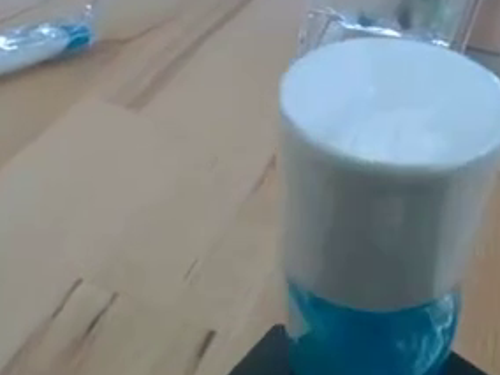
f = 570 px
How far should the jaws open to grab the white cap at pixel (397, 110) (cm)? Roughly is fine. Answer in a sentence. The white cap at pixel (397, 110) has a width of 2 cm.
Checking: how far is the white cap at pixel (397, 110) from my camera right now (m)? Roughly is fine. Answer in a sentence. The camera sees the white cap at pixel (397, 110) at a depth of 0.05 m.
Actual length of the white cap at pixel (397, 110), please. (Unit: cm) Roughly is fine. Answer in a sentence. Along its longest axis, the white cap at pixel (397, 110) measures 3 cm.
